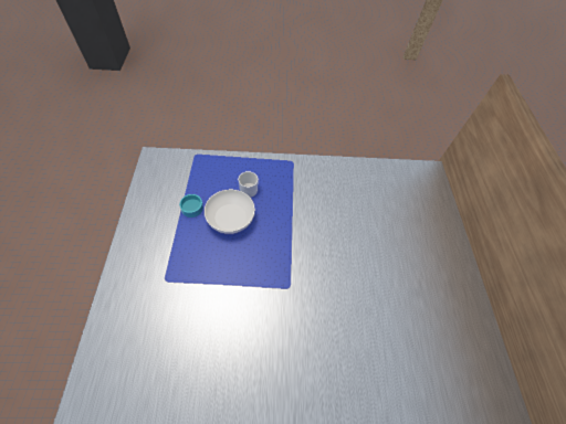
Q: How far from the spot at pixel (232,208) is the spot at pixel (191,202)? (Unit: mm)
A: Approx. 97 mm.
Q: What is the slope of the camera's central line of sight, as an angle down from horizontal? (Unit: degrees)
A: Approx. 58°.
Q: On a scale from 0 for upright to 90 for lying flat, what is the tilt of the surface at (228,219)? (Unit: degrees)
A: Approx. 90°.
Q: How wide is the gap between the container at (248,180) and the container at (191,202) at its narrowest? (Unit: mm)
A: Approx. 92 mm.
